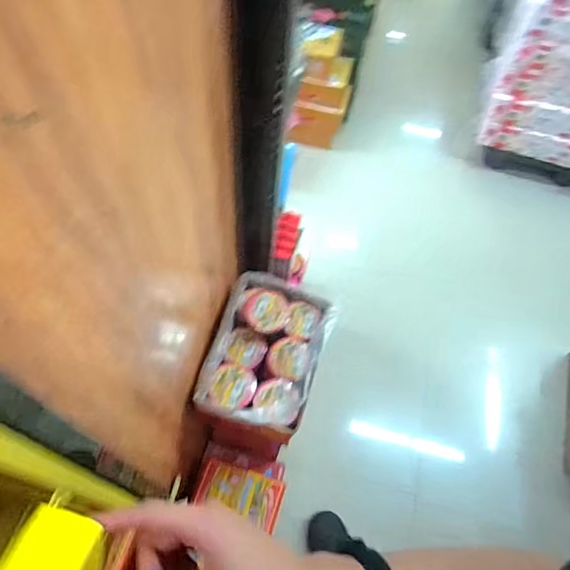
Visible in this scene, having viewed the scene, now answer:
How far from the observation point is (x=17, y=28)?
249mm

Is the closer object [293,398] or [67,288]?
[67,288]

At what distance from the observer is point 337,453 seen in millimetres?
1684

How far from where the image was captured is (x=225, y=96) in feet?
2.056

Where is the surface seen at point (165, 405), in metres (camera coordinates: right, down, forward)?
(-0.197, 0.198, 0.757)

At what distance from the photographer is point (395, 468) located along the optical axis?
1.558 m

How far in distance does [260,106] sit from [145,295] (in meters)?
0.387

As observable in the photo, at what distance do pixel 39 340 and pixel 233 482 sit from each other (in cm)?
88.6

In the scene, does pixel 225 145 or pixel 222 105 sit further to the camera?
pixel 225 145

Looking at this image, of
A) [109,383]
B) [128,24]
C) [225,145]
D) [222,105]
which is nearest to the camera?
[128,24]

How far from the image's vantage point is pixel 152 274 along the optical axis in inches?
21.23

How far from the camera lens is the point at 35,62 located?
10.59 inches

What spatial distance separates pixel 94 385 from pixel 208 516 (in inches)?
8.10

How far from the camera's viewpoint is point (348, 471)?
1.655 m

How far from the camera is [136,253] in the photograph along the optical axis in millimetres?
478

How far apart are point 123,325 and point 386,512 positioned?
4.435 ft

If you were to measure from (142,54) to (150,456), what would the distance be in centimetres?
58.4

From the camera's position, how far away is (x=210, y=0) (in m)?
0.496

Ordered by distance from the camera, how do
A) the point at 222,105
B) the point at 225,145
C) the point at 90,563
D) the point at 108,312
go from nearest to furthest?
the point at 90,563
the point at 108,312
the point at 222,105
the point at 225,145

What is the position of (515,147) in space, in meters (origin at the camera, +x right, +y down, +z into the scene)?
(1.095, -0.656, 2.183)

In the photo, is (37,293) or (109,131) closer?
(37,293)

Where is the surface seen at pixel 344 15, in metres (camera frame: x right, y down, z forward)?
(0.256, -1.155, 1.962)

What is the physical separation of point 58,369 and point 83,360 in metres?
0.039
